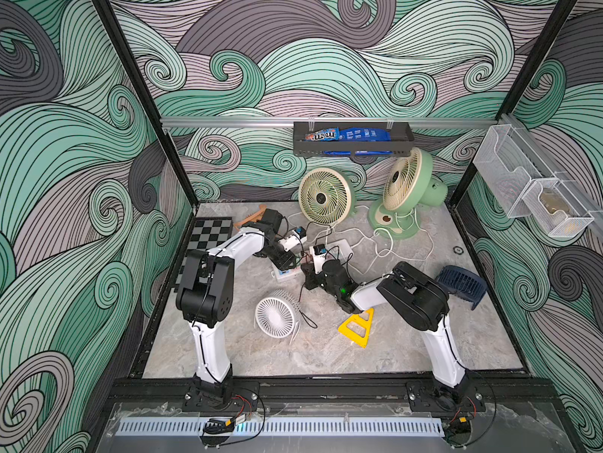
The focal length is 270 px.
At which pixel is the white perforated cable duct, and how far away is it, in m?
(164, 426), 0.709 m
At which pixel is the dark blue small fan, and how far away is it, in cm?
(468, 286), 83.0 cm
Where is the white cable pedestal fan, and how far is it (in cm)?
(395, 217), 110.4 cm
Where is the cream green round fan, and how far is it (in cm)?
(327, 196), 105.2 cm
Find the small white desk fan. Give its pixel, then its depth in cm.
(276, 314), 79.9 cm
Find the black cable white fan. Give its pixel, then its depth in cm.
(277, 315), 79.7 cm
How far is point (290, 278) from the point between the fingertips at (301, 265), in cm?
6.1
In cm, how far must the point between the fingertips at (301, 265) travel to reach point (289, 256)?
12.7
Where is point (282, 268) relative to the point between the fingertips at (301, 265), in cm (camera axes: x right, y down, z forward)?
-5.5, -0.9, -11.6
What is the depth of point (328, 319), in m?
0.892
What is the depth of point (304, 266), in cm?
95.3
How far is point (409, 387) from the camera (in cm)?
75.6
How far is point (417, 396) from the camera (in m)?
0.737
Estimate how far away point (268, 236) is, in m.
0.737
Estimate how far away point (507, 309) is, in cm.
94.4
